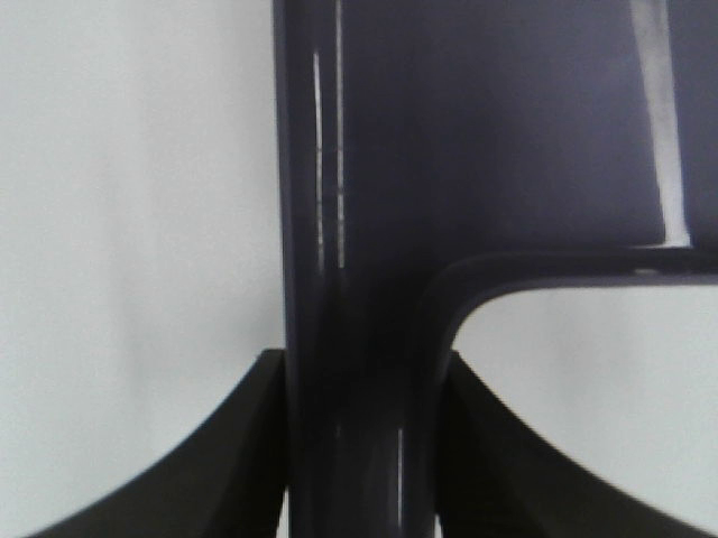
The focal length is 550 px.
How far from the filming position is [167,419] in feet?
0.625

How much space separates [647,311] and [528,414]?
0.056m

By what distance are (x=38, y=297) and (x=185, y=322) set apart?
0.049 meters

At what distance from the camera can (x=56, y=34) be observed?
0.603ft

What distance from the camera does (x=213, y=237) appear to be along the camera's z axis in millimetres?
189

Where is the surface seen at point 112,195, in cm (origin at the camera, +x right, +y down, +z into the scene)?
(-8.2, -1.6, 18.7)

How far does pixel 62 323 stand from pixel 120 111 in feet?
0.241

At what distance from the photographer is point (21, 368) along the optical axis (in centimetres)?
18.7

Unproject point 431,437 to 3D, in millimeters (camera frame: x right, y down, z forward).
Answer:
(15, 40, 116)

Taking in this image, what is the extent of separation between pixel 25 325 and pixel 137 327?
0.119ft

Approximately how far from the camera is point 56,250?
186mm

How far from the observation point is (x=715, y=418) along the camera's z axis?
0.203 meters

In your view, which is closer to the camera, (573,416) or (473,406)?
(473,406)

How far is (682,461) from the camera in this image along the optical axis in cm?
20.3

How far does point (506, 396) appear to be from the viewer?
198mm

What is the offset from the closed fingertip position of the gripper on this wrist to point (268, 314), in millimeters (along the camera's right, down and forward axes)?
(-30, -8, 71)

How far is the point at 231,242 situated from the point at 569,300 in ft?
0.395

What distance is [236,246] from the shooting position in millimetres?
190

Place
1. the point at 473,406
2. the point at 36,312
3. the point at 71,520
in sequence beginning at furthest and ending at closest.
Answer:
the point at 36,312 → the point at 473,406 → the point at 71,520

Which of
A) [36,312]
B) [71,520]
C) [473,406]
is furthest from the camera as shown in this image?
[36,312]

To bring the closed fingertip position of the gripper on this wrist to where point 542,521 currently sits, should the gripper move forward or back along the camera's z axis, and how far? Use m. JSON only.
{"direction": "back", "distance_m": 0.059}

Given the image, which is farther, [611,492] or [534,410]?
[534,410]

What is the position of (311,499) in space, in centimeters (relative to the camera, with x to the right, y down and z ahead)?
(-1.0, 5.8, 12.6)

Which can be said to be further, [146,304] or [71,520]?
[146,304]

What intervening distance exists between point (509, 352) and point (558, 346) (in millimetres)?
17

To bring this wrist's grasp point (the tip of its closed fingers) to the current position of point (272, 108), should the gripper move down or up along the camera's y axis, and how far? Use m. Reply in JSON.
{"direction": "up", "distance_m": 0.078}

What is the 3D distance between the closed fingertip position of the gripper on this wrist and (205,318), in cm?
8.7
